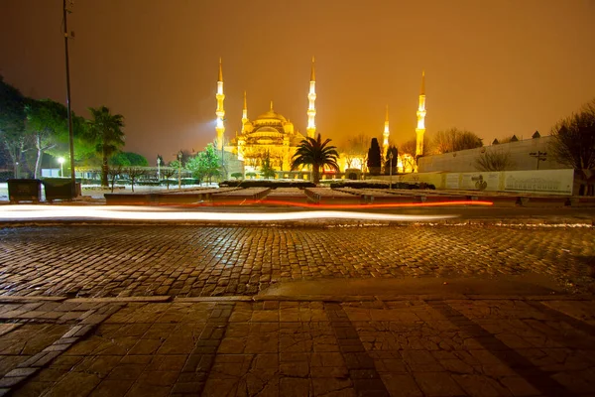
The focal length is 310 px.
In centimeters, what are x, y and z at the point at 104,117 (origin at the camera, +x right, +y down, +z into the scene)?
(-2098, -879, 3381)

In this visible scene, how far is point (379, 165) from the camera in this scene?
6319cm

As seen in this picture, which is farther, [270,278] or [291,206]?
[291,206]

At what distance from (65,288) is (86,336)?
5.38 ft

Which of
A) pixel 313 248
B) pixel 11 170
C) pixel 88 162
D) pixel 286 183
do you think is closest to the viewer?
pixel 313 248

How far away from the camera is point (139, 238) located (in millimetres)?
7285

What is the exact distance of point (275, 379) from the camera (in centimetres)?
228

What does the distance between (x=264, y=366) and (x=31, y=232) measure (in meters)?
8.62

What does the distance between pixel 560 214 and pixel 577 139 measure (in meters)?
21.7

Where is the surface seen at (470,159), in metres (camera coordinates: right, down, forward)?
(25.24, -5.71, 45.34)

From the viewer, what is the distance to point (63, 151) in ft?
134

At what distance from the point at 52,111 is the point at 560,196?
47.9 m

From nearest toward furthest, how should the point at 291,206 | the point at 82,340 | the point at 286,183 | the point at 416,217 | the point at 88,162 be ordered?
the point at 82,340 → the point at 416,217 → the point at 291,206 → the point at 286,183 → the point at 88,162

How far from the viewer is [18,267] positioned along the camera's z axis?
4973mm

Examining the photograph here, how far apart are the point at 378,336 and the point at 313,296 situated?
1.12 meters

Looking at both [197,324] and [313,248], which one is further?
[313,248]

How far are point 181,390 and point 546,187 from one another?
2770 cm

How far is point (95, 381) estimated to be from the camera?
225cm

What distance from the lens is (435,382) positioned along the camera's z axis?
7.44ft

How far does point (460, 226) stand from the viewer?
9.65 meters

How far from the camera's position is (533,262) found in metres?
5.54

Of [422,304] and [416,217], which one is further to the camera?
[416,217]

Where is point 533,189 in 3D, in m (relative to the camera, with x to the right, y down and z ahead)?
(17.93, -0.72, 23.67)
